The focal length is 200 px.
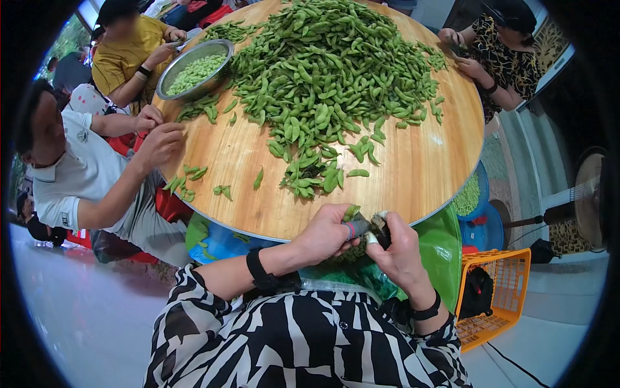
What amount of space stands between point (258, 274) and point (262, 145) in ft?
0.837

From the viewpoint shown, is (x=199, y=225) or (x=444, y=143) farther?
(x=199, y=225)

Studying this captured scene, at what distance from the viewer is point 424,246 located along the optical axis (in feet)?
1.472

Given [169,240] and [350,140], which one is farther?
[169,240]

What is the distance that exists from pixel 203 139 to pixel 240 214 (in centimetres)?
21.0

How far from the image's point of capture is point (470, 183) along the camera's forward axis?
0.742 metres

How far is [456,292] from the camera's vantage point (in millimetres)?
371

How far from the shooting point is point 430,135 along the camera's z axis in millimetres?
392

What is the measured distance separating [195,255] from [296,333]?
38.5cm

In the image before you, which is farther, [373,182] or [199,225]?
[199,225]

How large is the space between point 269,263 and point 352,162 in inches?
9.66

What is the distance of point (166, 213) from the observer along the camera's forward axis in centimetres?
71.0

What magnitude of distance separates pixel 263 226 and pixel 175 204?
65.3 cm

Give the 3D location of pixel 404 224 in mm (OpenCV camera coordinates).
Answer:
(131, 32, 258)

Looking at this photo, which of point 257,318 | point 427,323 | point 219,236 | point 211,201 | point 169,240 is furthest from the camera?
point 169,240

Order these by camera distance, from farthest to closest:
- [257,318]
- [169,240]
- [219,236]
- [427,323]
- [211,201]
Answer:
[169,240]
[219,236]
[211,201]
[427,323]
[257,318]

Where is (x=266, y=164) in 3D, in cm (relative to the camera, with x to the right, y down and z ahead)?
(-9.0, -7.5, 38.3)

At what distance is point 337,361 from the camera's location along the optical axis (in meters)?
0.155

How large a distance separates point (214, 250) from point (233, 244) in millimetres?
57

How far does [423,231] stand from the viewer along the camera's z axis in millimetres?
464

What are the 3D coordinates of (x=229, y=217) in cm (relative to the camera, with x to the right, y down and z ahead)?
(-16.2, 2.9, 36.4)

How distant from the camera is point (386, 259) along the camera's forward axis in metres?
0.260

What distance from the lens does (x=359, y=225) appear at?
0.287m
